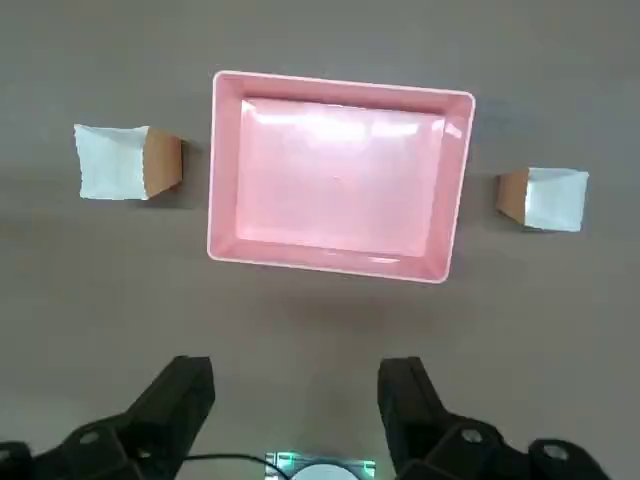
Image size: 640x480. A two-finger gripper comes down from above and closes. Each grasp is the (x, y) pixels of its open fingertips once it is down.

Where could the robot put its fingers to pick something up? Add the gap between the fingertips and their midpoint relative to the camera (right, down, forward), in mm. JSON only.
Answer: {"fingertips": [[538, 230], [549, 162]], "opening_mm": 87, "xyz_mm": [283, -60, 492]}

